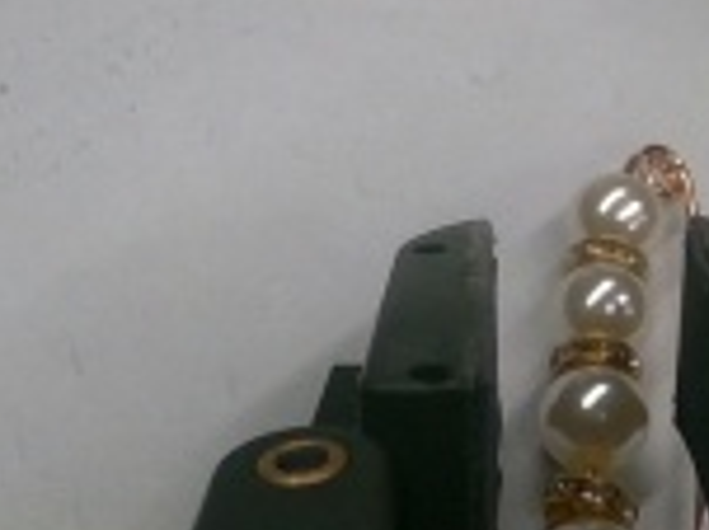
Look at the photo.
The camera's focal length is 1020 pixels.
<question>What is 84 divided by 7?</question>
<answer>It is 12</answer>
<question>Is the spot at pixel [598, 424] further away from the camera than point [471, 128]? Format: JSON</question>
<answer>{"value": false}</answer>
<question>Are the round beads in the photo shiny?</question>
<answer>Yes, the round beads are shiny.</answer>
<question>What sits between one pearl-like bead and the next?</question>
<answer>A gold-coloured spacer sits between one pearl-like bead and the next.</answer>
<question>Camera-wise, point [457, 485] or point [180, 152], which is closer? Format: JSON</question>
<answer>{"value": "point [457, 485]"}</answer>
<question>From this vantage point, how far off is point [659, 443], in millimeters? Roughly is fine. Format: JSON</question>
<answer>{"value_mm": 107}</answer>
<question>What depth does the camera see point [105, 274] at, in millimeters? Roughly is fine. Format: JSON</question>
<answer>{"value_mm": 127}</answer>
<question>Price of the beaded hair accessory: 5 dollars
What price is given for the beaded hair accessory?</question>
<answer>5 dollars</answer>
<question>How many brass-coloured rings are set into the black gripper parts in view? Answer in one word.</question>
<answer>One</answer>
